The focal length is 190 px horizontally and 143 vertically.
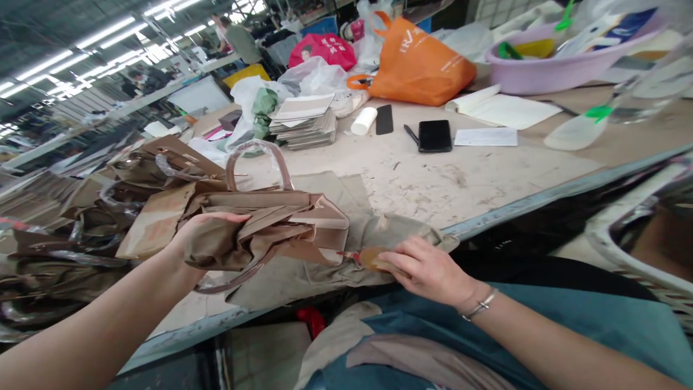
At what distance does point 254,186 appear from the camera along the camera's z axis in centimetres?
64.4

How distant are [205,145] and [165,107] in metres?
5.004

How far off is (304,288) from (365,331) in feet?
0.558

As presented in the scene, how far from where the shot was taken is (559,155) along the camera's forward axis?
0.423m

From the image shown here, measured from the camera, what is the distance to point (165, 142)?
54.0 centimetres

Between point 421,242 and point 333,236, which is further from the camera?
point 333,236

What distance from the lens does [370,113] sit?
2.183 ft

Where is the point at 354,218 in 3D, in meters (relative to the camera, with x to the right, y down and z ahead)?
(0.017, 0.072, 0.427)

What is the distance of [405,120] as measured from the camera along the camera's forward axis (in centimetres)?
63.7

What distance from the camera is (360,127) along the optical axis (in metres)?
0.640

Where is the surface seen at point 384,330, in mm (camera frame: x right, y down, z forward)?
(75, 354, 354)

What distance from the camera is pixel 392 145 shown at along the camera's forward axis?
580 millimetres

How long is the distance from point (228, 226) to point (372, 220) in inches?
11.04

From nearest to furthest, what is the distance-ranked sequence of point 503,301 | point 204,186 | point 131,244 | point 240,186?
point 503,301 < point 131,244 < point 204,186 < point 240,186

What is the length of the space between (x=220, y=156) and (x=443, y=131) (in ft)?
2.829

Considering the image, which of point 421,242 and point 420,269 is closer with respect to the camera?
point 420,269

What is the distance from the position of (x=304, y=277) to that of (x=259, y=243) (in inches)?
8.28

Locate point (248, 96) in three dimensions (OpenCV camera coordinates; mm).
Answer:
(-319, -425, 618)

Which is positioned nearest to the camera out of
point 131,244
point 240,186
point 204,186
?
point 131,244

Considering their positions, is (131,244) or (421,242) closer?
(421,242)

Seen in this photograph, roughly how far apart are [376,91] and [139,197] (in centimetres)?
90.9

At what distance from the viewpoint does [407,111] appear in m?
0.676

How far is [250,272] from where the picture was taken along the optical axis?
0.708 feet
